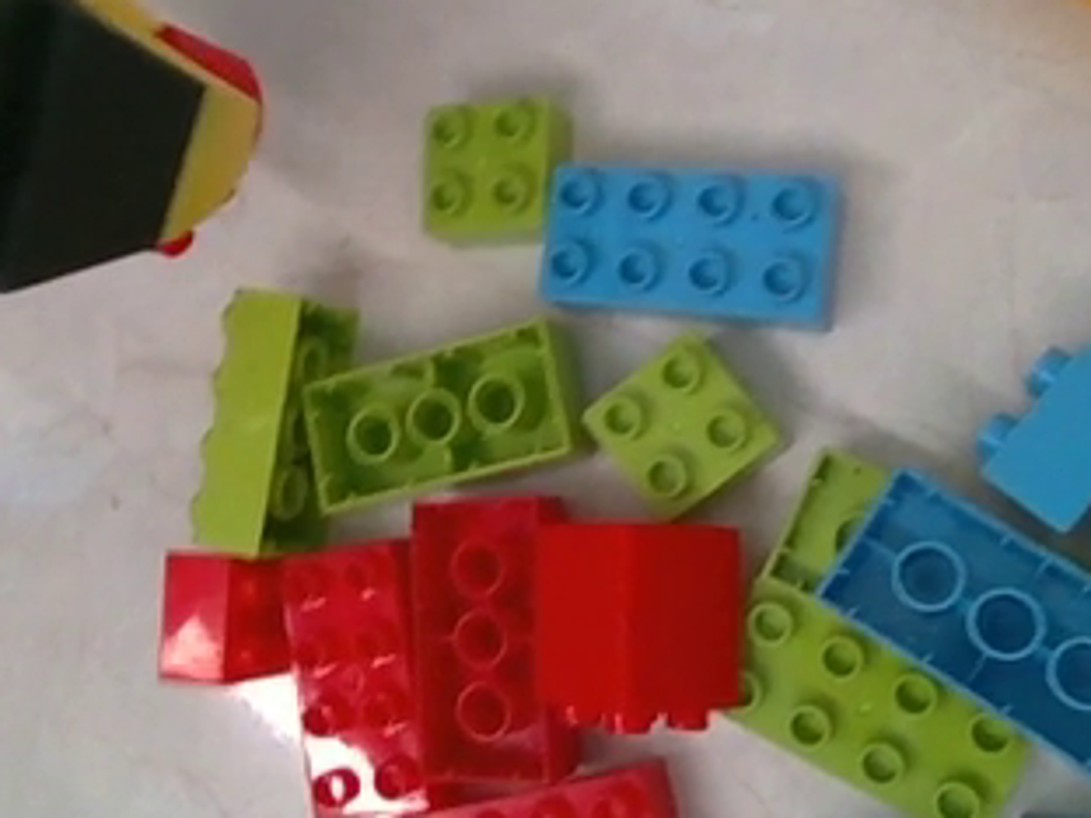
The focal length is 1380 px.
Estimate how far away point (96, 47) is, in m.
0.24
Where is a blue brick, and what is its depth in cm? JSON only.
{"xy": [1008, 620], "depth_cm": 25.9}
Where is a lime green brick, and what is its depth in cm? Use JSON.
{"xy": [487, 403], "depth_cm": 32.0}
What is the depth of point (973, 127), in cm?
29.9
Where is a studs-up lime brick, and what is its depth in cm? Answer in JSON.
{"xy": [284, 340], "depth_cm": 32.8}
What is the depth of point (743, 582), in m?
0.31
